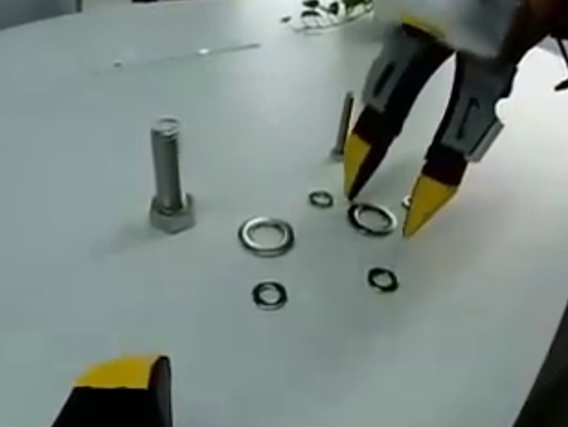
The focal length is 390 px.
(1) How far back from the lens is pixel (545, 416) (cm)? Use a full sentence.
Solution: Pixel (545, 416) appears at a camera distance of 15.7 cm.
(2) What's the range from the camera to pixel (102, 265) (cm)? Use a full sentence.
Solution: The distance between the lens and pixel (102, 265) is 21.9 cm.
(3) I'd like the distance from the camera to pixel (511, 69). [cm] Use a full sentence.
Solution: The camera sees pixel (511, 69) at a depth of 18.8 cm.
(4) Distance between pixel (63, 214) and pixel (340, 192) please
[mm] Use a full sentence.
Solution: Pixel (63, 214) and pixel (340, 192) sit about 215 mm from each other.
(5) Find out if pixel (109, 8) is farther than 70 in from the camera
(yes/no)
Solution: no
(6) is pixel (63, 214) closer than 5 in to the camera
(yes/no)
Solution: no
